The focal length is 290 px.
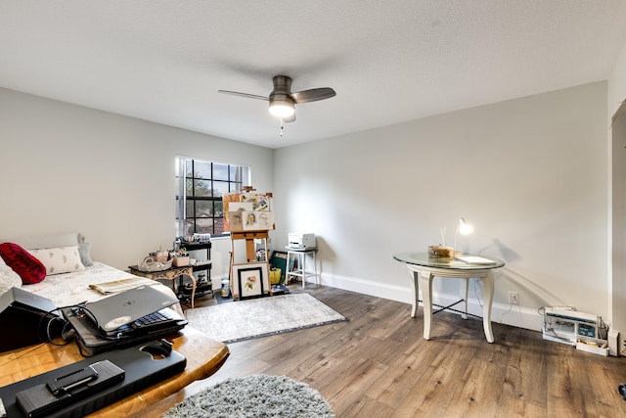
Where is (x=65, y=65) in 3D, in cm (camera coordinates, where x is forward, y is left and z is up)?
(242, 204, 118)

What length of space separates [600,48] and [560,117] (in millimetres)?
849

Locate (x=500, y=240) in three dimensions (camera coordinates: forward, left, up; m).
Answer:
(3.20, -2.04, -0.34)

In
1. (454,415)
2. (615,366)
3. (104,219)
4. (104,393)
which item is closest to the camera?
(104,393)

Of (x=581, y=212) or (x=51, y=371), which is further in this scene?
(x=581, y=212)

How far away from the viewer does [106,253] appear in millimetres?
3535

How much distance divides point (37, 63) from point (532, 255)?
190 inches

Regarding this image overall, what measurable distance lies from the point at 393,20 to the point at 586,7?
1095 mm

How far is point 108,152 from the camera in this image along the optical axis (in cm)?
355

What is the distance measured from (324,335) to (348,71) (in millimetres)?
2461

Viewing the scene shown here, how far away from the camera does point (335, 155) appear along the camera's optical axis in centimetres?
467

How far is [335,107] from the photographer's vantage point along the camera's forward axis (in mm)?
3375

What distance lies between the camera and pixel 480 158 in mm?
3332

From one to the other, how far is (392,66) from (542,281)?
2579mm

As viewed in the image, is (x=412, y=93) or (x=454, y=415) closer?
(x=454, y=415)

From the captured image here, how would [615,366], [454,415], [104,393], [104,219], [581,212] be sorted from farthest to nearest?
[104,219] → [581,212] → [615,366] → [454,415] → [104,393]

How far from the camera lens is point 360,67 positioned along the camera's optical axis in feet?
8.01

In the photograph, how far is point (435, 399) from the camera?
1950mm

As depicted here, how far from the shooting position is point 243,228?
4.14m

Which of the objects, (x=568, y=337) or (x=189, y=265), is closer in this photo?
(x=568, y=337)

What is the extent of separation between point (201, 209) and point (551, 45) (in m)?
4.41

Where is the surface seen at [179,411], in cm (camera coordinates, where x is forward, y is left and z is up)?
(172, 78, -118)

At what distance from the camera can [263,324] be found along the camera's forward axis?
3.14m
